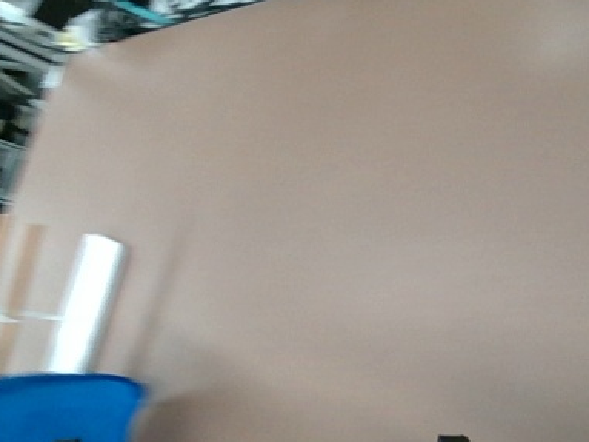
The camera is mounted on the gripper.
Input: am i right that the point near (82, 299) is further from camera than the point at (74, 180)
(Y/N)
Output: N.
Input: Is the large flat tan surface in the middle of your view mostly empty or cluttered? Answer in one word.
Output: Empty
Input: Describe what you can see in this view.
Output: A large, plain pinkish-tan surface fills most of the slightly blurry view. At the lower left are a blue object, a shiny white or silver bar and some light brown strips. Past the surface's edge at the upper left there is a jumble of dark and grey things, with a bit of teal.
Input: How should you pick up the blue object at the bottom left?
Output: Grip its edge gently.
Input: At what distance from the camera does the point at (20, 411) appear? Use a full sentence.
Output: The range from the camera to the point at (20, 411) is 52.8 cm.
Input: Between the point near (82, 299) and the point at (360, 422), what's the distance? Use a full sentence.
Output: The Euclidean distance from the point near (82, 299) to the point at (360, 422) measures 52.3 cm.
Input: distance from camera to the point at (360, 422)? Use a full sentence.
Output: The distance between the camera and the point at (360, 422) comes out to 42.7 cm.
